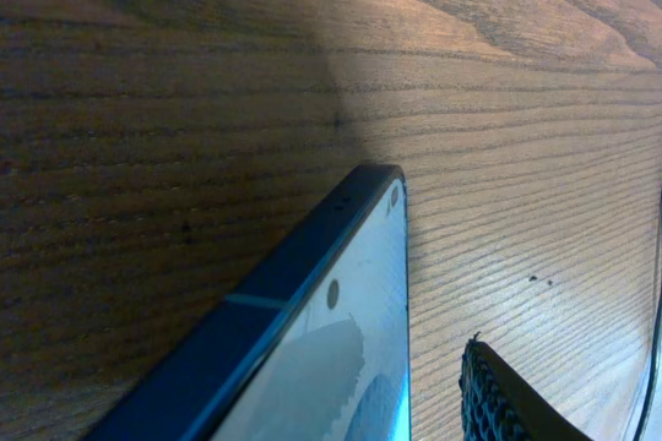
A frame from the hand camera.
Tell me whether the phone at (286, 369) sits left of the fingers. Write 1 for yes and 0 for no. 1
